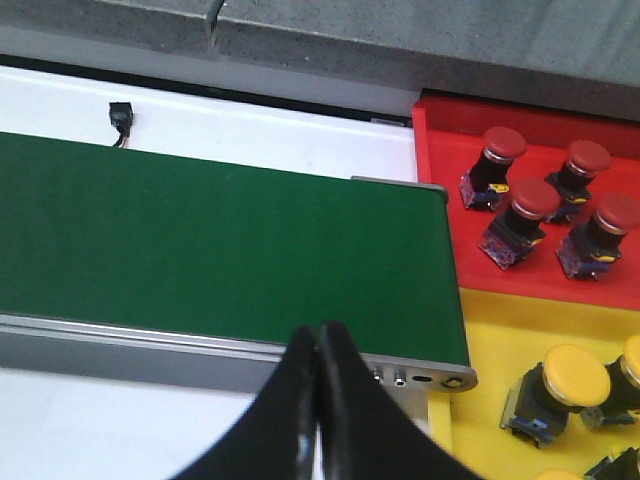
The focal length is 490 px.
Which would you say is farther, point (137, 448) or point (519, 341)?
point (519, 341)

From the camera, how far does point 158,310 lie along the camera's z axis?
0.293m

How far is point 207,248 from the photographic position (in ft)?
1.074

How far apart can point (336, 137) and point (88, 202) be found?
0.273m

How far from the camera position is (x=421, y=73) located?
19.62 inches

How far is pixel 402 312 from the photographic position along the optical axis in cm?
31.2

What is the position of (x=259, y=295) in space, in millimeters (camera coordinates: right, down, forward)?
(-36, 42, 308)

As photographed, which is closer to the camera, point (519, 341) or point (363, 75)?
point (519, 341)

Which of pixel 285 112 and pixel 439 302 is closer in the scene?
pixel 439 302

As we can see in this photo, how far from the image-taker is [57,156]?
1.195 ft

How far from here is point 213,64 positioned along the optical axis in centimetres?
52.6

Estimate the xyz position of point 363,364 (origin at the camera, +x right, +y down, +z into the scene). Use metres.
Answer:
(0.009, 0.026, 0.093)

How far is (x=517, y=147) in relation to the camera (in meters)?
0.423

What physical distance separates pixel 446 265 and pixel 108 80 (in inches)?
16.89

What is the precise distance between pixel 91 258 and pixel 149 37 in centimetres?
27.8

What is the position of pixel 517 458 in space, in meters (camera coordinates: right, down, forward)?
(0.132, 0.151, 0.326)

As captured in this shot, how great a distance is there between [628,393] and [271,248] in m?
0.247

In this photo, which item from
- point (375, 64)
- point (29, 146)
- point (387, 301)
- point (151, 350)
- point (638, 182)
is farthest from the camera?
point (638, 182)

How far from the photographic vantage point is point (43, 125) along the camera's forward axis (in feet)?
1.615

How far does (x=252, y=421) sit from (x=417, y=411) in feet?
0.951

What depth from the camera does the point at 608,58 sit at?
51.0 centimetres

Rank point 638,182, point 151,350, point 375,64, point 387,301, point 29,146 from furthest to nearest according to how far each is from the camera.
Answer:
point 638,182
point 375,64
point 29,146
point 387,301
point 151,350

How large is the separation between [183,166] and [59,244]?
0.337ft
